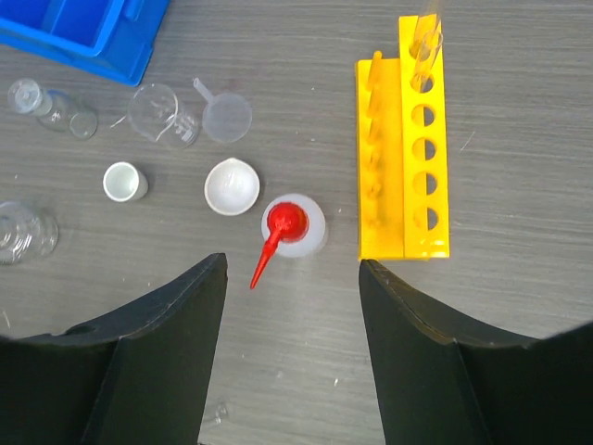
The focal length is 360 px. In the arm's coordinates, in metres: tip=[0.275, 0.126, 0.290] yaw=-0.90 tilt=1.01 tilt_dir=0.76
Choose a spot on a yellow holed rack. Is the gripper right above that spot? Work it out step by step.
Yellow holed rack: at (402, 124)
Spot straight below the gripper: (329, 268)
Offset right in the image ≈ 0.074 m
Offset up in the image ≈ 0.132 m
Image right, in the arm's axes = (cos(yaw), sin(yaw)) = (cos(-0.90), sin(-0.90)) = (0.622, -0.783)
Image up, in the arm's axes = (-sin(yaw), cos(yaw)) = (0.783, 0.622)
Move = offset right · image right + offset up · image up = 0.074 · (0.622, -0.783) + 0.132 · (0.783, 0.622) = (0.149, 0.024) m
Target = tip + move = (0.275, 0.126) + (0.149, 0.024) = (0.424, 0.150) m
Distance to move = √(0.149² + 0.024²) = 0.151 m
Lined up (within 0.02 m)? 0.151 ≥ 0.02, so no
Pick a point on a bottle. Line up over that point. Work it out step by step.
Bottle: at (60, 113)
Spot straight below the gripper: (329, 268)
Offset right in the image ≈ -0.307 m
Offset up in the image ≈ 0.176 m
Image right, in the arm's axes = (cos(yaw), sin(yaw)) = (cos(-0.90), sin(-0.90)) = (0.622, -0.783)
Image up, in the arm's axes = (-sin(yaw), cos(yaw)) = (0.783, 0.622)
Move = offset right · image right + offset up · image up = -0.307 · (0.622, -0.783) + 0.176 · (0.783, 0.622) = (-0.053, 0.350) m
Target = tip + move = (0.275, 0.126) + (-0.053, 0.350) = (0.222, 0.476) m
Distance to move = √((-0.053)² + 0.350²) = 0.354 m
Lined up to begin with (within 0.02 m)? 0.354 ≥ 0.02, so no
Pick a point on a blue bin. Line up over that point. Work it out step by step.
Blue bin: at (104, 37)
Spot straight below the gripper: (329, 268)
Offset right in the image ≈ -0.236 m
Offset up in the image ≈ 0.245 m
Image right, in the arm's axes = (cos(yaw), sin(yaw)) = (cos(-0.90), sin(-0.90)) = (0.622, -0.783)
Image up, in the arm's axes = (-sin(yaw), cos(yaw)) = (0.783, 0.622)
Move = offset right · image right + offset up · image up = -0.236 · (0.622, -0.783) + 0.245 · (0.783, 0.622) = (0.045, 0.337) m
Target = tip + move = (0.275, 0.126) + (0.045, 0.337) = (0.320, 0.463) m
Distance to move = √(0.045² + 0.337²) = 0.340 m
Lined up to begin with (within 0.02 m)? 0.340 ≥ 0.02, so no
